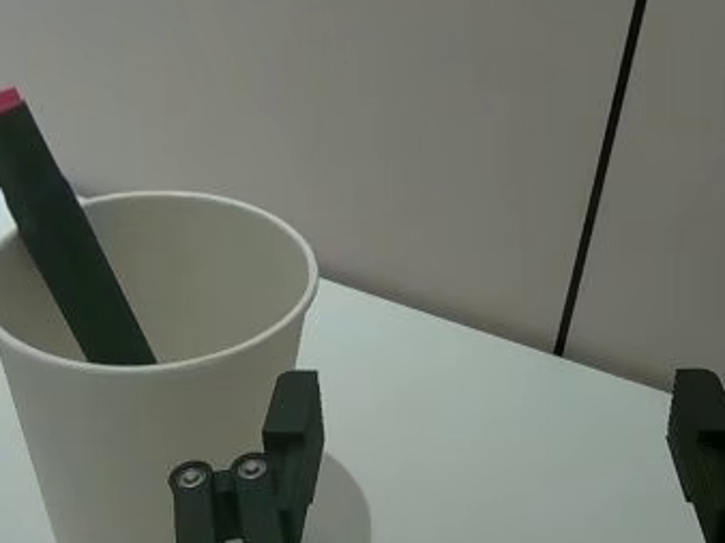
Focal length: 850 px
The depth of the spot at pixel (16, 108) is 0.23 meters.
The spot at pixel (620, 340) is at a depth of 0.39 meters.
The spot at pixel (155, 245) has a depth from the camera of 0.28 meters.
From the lens, the spot at pixel (498, 325) is about 0.41 meters away.
The spot at pixel (346, 490) sits 0.32 meters from the camera.
From the lens, the spot at pixel (520, 529) is about 0.31 meters away.
The camera is separated from the spot at pixel (309, 222) by 0.44 meters.
A string stretched from the spot at pixel (498, 325) to the spot at pixel (155, 245) would measure 0.19 meters.
